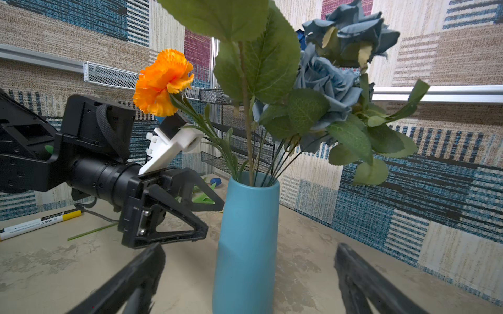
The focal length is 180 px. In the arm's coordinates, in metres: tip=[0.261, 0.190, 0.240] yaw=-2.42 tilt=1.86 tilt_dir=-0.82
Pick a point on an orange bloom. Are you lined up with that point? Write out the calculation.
Orange bloom: at (165, 79)
Spot straight below the gripper: below the image
Gap right in the image ≈ -0.092 m
Gap up in the image ≈ 0.104 m
Image right, in the arm's axes = (cos(yaw), sin(yaw)) = (cos(-2.42), sin(-2.42)) = (-0.751, -0.661)
Image up, in the arm's axes = (-sin(yaw), cos(yaw)) = (0.661, -0.751)
Move = gap right * image right + gap up * image up = -0.092 * (-0.751, -0.661) + 0.104 * (0.661, -0.751) = (0.138, -0.017) m
Goal = tip + move = (0.261, 0.190) + (0.138, -0.017) = (0.399, 0.173) m
Distance to move = sqrt(0.138^2 + (-0.017)^2) = 0.139 m
Lined up (within 0.02 m)? 0.139 >= 0.02, so no
